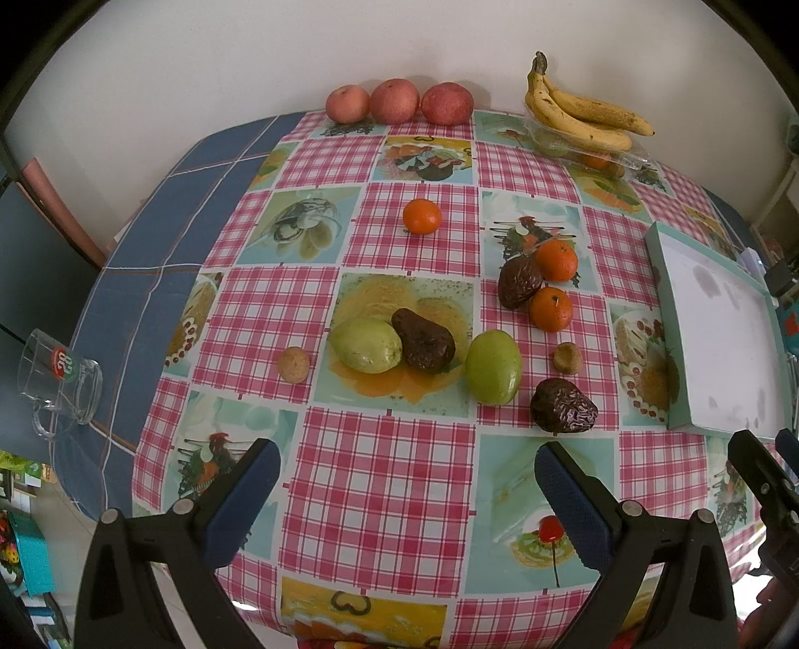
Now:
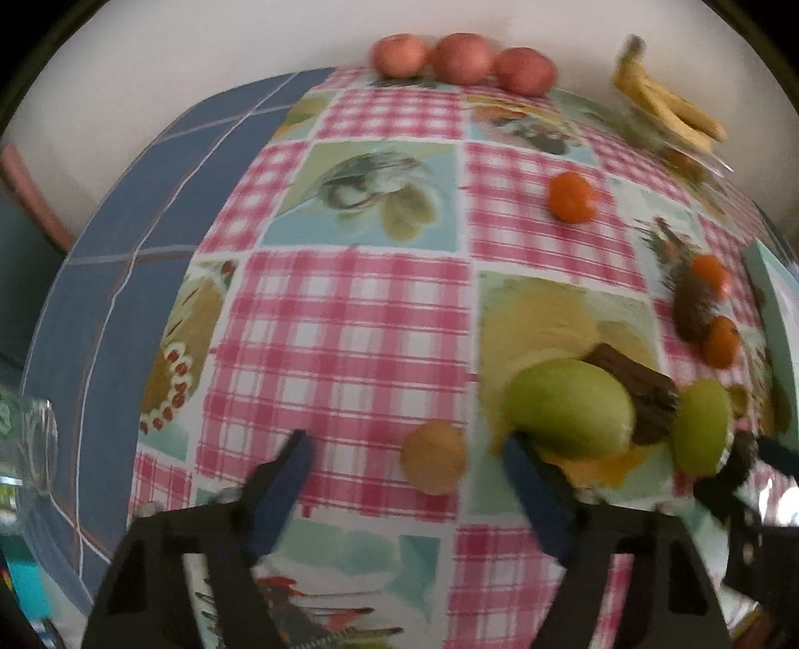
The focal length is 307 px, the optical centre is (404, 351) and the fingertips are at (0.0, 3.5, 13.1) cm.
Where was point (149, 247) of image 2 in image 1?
[172, 263]
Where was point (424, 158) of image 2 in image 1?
[336, 201]
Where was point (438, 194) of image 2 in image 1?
[336, 227]
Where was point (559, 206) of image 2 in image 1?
[409, 225]
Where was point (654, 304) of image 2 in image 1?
[482, 284]
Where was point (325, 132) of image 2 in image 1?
[282, 182]
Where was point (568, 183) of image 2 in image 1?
[415, 208]
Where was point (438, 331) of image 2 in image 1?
[313, 307]
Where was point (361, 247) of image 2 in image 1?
[285, 264]
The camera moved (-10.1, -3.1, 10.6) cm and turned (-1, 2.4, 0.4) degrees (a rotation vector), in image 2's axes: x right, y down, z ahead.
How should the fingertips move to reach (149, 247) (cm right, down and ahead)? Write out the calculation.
Match in image 1: (172, 263)
Lens distortion: too large to triangulate
Estimated depth ≈ 16.4 cm
Right of the camera ≈ -19.5 cm
Down from the camera ≈ -7.9 cm
Offset = (right, down, depth) − fingertips = (-19.5, -7.9, 16.4) − (0.0, 3.5, 13.1) = (-19.5, -11.4, 3.3) cm
Between the fingers? no
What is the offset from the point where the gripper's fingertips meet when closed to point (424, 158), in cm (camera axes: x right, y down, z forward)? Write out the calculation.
Match in image 1: (336, 201)
Lens distortion: too large to triangulate
Estimated depth ≈ 18.4 cm
Right of the camera ≈ 1.4 cm
Down from the camera ≈ -13.5 cm
Offset = (right, down, depth) − fingertips = (1.4, -13.5, 18.4) − (0.0, 3.5, 13.1) = (1.4, -17.0, 5.3) cm
Between the fingers? no
